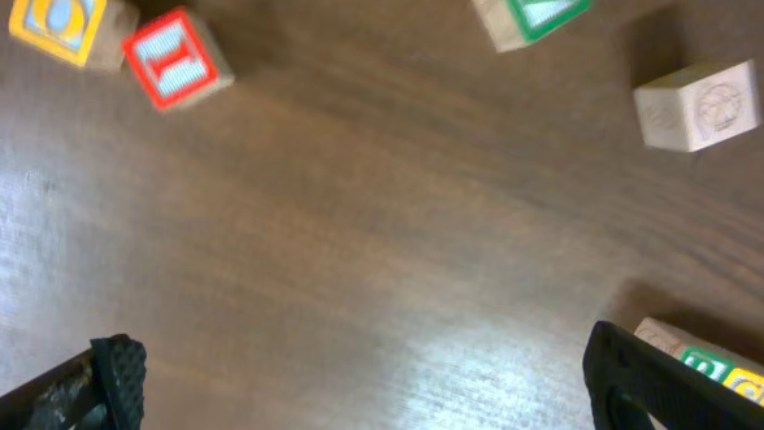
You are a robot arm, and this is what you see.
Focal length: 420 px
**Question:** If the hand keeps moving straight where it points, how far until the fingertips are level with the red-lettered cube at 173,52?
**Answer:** 107 mm

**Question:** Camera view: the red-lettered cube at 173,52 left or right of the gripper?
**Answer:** left

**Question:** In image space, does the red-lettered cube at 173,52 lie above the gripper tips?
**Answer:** yes

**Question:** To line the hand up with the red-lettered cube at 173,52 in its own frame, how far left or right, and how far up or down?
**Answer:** left by 70 mm, up by 54 mm

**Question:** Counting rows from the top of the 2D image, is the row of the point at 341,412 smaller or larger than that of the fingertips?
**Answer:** larger

